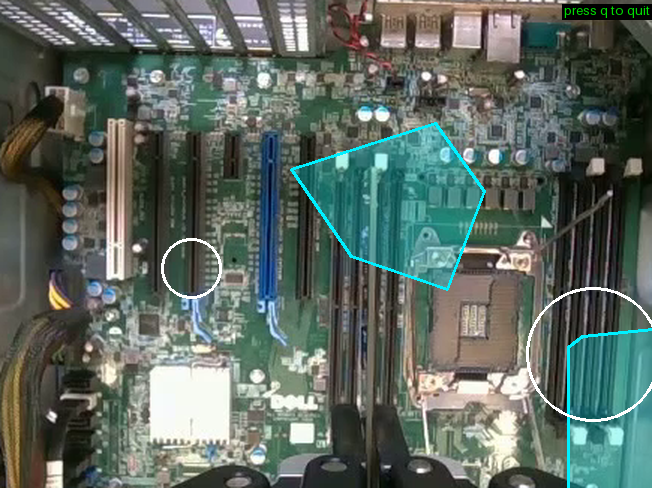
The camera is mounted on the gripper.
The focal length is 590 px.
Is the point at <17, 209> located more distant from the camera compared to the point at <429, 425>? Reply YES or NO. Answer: NO
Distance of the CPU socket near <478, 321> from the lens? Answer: 0.331 m
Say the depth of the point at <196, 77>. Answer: 0.322 m
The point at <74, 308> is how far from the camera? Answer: 0.274 m
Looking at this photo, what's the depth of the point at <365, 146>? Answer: 0.326 m
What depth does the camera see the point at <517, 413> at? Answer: 0.334 m
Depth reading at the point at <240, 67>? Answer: 0.322 m
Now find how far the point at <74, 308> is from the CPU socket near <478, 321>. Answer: 0.212 m
